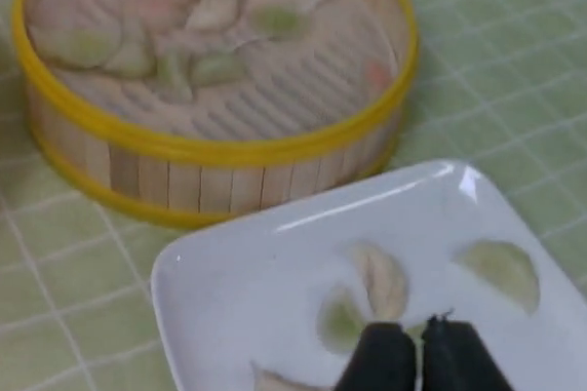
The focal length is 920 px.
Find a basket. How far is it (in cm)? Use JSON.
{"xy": [203, 172], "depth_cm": 52.6}
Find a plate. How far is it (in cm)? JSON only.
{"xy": [234, 291], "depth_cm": 52.8}
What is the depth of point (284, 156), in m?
0.534
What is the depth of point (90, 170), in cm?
54.9
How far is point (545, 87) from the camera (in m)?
0.719
